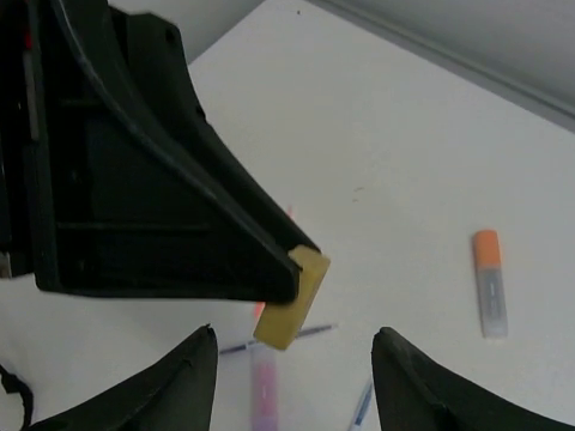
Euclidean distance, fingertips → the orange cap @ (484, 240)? Distance is 410 mm.
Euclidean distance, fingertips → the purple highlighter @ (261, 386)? Distance is 357 mm.
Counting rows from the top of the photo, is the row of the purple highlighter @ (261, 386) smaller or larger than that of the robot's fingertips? The row number is larger for the purple highlighter @ (261, 386).
